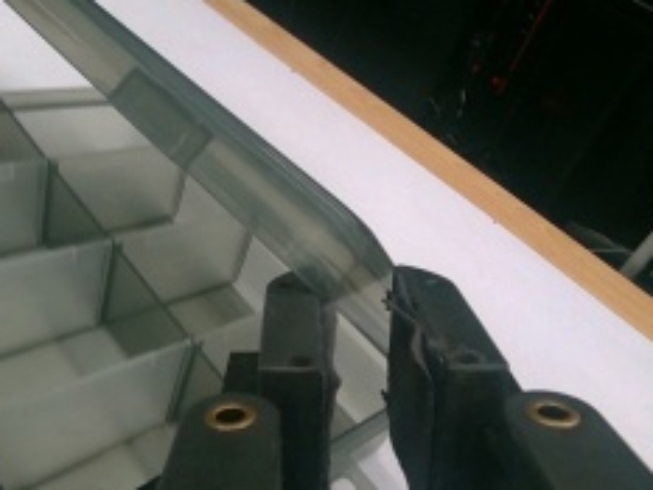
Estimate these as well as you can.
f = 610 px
the point at (234,15) z distance from camera: 59.4 centimeters.
the point at (528,340) vs the point at (612,107) nearer: The point at (528,340).
camera proximity the point at (463,245) vs the point at (564,449): The point at (564,449).
distance from camera to the point at (463,441): 7.5 centimeters.
